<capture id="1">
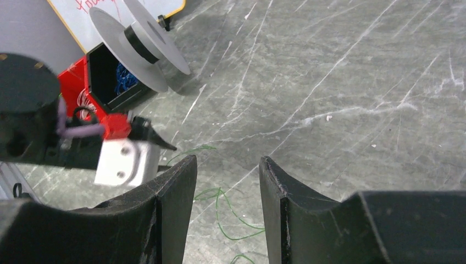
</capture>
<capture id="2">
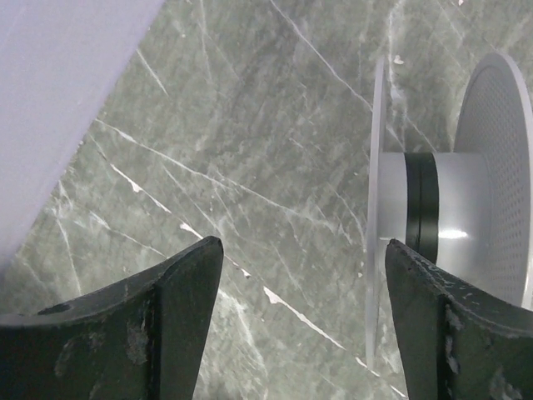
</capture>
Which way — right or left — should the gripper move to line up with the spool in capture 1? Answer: left
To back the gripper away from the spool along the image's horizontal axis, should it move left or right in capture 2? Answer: left
